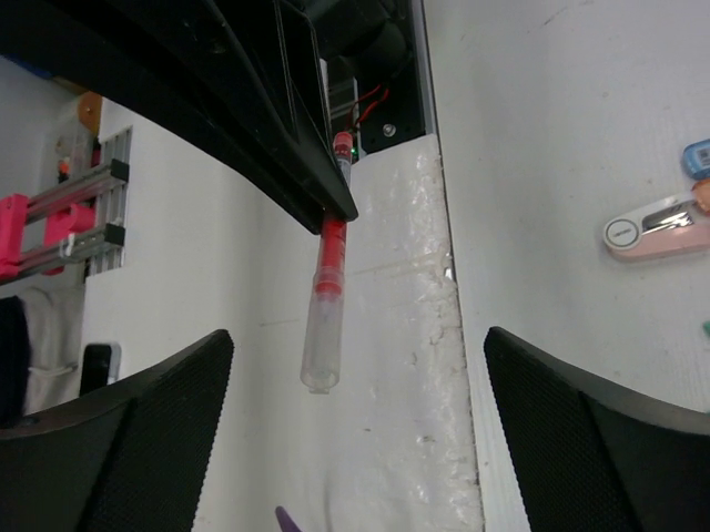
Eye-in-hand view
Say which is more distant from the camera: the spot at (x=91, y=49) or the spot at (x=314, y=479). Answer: spot at (x=314, y=479)
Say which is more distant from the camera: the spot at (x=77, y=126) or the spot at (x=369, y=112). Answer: spot at (x=77, y=126)
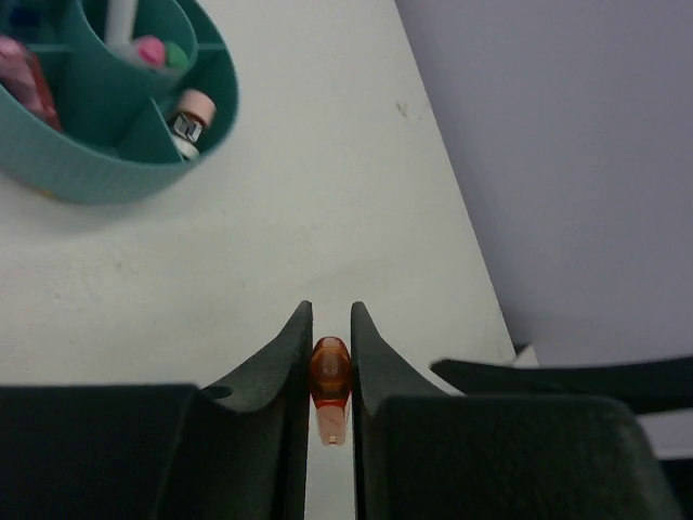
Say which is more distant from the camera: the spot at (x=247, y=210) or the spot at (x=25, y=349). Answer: spot at (x=247, y=210)
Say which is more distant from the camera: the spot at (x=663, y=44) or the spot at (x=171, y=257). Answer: spot at (x=663, y=44)
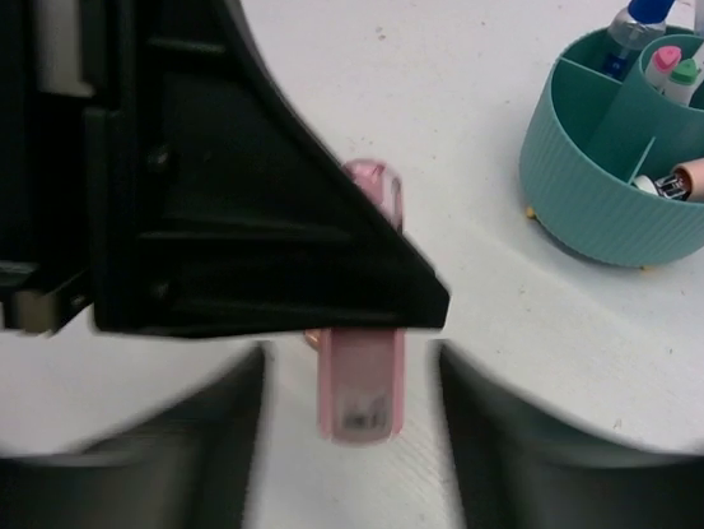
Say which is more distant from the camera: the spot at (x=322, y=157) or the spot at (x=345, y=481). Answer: spot at (x=345, y=481)
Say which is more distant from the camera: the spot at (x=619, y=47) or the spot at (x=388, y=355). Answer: spot at (x=619, y=47)
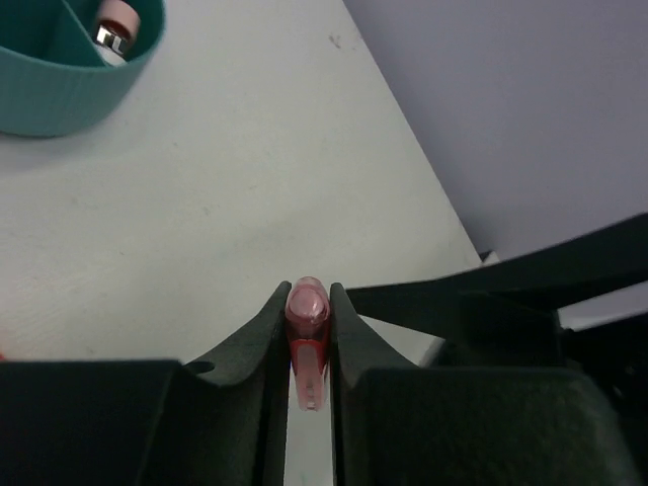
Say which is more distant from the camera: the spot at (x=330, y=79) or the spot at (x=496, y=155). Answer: spot at (x=496, y=155)
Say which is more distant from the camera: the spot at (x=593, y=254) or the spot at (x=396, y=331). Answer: spot at (x=396, y=331)
